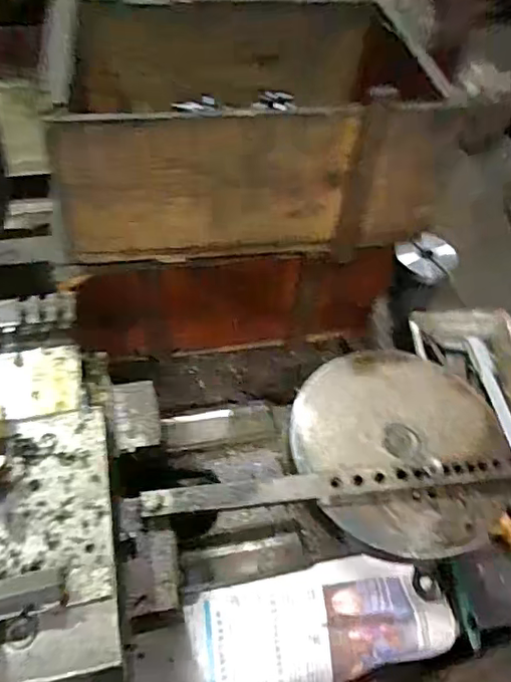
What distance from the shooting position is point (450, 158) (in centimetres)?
220.1

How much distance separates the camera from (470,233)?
7.569 ft

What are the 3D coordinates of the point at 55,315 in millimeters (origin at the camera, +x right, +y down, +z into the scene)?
(-178, -22, 515)

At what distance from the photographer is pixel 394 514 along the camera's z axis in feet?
1.526

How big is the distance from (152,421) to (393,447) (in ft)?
0.685

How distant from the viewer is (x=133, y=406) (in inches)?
19.89

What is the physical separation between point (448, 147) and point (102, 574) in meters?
2.173

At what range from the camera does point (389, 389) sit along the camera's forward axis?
53.0 cm

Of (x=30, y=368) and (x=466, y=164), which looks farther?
(x=466, y=164)

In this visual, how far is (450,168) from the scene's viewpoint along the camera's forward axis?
7.251ft

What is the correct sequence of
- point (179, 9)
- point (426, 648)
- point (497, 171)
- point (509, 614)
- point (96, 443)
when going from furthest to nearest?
point (497, 171)
point (179, 9)
point (509, 614)
point (426, 648)
point (96, 443)

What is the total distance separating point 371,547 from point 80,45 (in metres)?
0.576

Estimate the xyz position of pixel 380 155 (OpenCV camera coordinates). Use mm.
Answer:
(110, -163, 510)

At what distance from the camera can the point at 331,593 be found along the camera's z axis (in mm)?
526

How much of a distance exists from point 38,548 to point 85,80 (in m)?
0.497

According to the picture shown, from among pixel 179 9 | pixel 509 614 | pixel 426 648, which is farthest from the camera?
pixel 179 9

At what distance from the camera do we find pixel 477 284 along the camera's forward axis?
2.394 m

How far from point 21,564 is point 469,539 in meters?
0.326

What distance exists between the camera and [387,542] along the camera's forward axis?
0.454 m

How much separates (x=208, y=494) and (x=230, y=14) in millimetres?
539

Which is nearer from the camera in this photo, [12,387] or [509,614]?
[12,387]

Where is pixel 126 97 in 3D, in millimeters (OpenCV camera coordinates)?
(-148, -279, 668)

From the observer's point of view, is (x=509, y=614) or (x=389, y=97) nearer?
(x=389, y=97)
